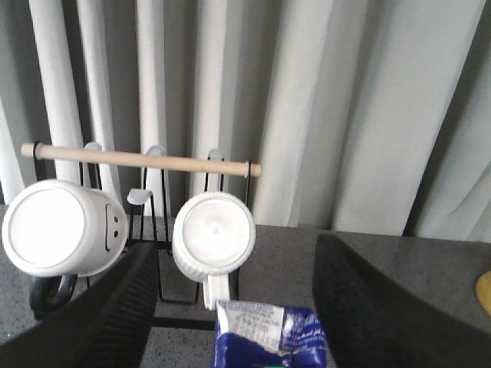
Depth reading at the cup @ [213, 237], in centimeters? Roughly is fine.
From the lens, the cup @ [213, 237] is about 34 centimetres away.
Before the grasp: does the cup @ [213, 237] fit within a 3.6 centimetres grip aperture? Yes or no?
No.
